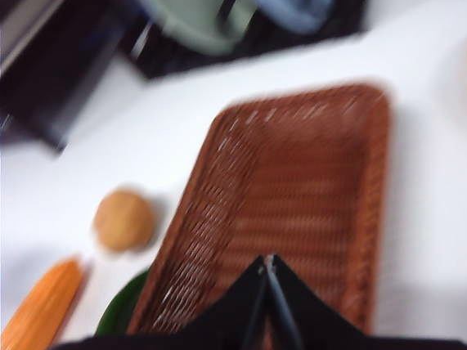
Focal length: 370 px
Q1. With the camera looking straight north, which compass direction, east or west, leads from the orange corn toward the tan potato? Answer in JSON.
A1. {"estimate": "east"}

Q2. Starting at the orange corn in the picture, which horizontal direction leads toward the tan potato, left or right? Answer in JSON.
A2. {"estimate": "right"}

